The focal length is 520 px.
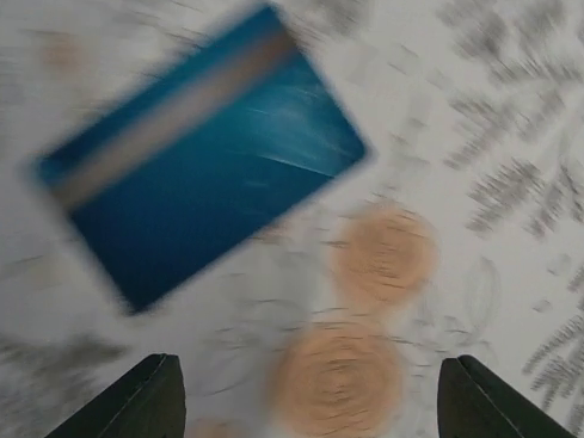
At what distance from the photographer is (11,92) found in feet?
0.477

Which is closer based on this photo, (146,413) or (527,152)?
(146,413)

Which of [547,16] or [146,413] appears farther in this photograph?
[547,16]

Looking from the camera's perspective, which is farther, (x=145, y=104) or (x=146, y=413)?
(x=145, y=104)

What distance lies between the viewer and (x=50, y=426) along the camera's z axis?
16.0cm

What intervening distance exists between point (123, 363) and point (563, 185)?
139 mm

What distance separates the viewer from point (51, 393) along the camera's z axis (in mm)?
158

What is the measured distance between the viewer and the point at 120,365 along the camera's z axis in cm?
15.6

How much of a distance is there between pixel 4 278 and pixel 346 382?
0.106 metres

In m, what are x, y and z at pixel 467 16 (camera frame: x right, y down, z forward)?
(0.049, -0.057, 0.140)

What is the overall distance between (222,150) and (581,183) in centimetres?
10.3

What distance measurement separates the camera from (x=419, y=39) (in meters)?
0.141

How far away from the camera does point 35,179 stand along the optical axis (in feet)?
0.489

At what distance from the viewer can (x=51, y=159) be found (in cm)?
14.8

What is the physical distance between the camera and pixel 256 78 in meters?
0.144

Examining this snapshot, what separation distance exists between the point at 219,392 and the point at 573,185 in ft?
0.395

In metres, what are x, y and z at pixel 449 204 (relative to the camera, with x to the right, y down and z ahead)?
(0.045, -0.004, 0.148)

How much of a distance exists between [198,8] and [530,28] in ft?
0.304

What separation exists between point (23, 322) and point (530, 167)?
0.155 m

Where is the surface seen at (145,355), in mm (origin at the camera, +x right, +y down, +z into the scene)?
(-43, 40, 156)

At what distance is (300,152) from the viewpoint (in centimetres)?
14.6
